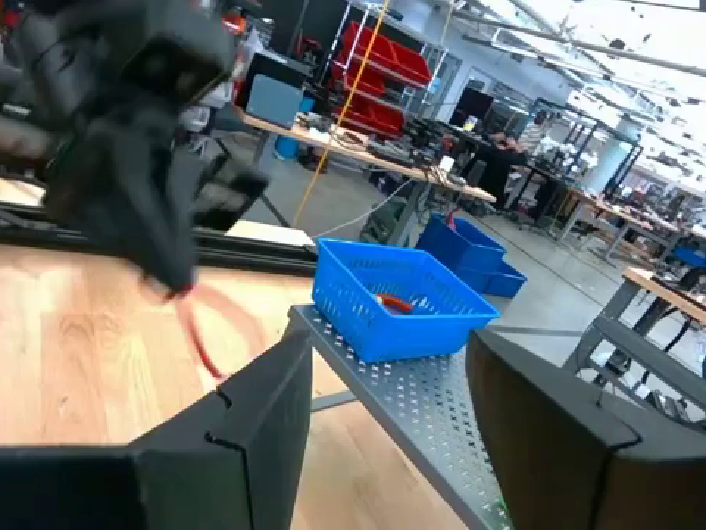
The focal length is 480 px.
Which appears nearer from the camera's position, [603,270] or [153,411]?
[153,411]

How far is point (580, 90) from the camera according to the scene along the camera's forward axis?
5.163m

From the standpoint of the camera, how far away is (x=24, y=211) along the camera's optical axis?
1.902ft

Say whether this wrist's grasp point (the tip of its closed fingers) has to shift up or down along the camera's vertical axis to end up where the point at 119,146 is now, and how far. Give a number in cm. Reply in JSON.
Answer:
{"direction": "up", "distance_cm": 7.6}

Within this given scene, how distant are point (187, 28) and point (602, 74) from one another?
5861 mm

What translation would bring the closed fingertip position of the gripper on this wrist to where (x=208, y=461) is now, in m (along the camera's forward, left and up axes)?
(-0.063, 0.022, -0.001)

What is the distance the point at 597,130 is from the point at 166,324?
18.609 ft

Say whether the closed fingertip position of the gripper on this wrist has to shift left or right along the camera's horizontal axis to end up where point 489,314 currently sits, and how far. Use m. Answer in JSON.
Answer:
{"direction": "right", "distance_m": 0.117}

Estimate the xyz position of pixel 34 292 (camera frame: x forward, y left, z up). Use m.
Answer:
(0.494, 0.338, -0.029)

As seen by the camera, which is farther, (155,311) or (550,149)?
(550,149)

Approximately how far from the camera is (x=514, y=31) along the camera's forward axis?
5066mm

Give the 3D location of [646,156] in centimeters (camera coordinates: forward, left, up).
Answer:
(512.0, -312.4, 115.2)

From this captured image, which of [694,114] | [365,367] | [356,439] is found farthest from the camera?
[694,114]

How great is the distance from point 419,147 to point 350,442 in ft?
9.545

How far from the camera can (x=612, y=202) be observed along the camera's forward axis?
528.8 cm

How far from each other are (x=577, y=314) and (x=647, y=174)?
7.218 feet

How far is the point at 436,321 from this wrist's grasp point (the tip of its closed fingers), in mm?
285

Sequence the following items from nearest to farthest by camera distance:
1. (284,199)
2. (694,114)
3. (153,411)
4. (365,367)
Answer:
(365,367), (153,411), (284,199), (694,114)

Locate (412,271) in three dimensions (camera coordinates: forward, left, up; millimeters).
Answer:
(510, -63, -7)

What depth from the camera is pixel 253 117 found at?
2.151 meters

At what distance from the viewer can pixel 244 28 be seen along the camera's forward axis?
2104mm

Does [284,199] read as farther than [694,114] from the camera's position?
No

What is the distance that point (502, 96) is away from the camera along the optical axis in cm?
520.7

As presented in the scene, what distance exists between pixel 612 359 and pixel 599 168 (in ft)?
10.485

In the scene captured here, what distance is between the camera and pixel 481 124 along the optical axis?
5131mm

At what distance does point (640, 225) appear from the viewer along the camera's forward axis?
494.0 centimetres

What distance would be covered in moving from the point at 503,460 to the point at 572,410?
0.025 metres
